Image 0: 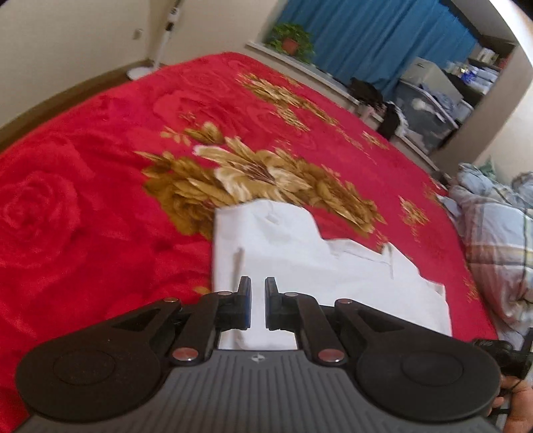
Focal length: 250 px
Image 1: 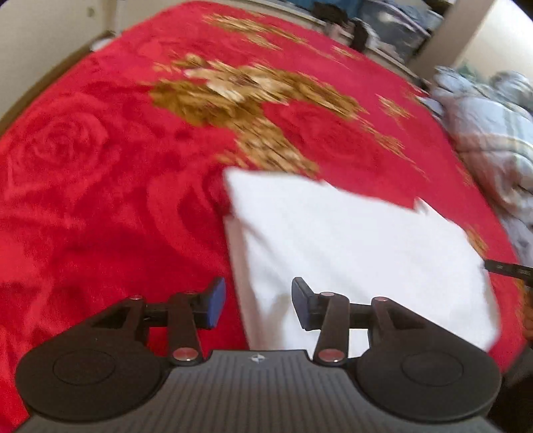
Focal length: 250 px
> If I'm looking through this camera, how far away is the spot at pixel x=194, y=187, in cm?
24.9
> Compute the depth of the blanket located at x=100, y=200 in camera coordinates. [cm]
20.1
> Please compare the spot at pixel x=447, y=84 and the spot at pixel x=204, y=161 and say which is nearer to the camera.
spot at pixel x=204, y=161
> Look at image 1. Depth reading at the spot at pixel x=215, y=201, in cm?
24.8
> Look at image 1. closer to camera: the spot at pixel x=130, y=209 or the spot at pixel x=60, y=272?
spot at pixel x=60, y=272
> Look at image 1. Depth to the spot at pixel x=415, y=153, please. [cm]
55.3
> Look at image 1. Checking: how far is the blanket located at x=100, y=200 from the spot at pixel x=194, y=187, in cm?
9.8
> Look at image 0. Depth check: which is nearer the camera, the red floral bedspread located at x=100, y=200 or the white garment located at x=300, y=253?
red floral bedspread
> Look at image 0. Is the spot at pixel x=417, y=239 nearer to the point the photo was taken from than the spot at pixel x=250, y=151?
no
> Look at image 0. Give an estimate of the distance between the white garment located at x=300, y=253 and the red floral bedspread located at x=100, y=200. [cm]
24.6
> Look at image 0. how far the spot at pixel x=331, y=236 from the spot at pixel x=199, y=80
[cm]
55.1
